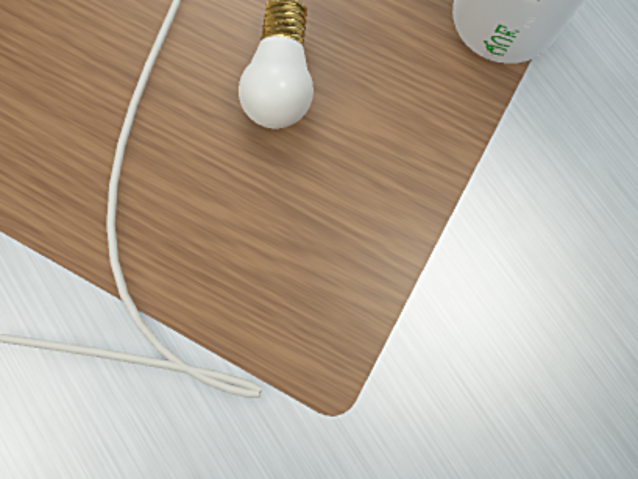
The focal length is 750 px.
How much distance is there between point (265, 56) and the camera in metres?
0.423

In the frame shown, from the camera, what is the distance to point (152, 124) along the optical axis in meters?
0.451

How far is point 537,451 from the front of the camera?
0.426 m

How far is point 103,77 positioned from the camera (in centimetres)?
45.5
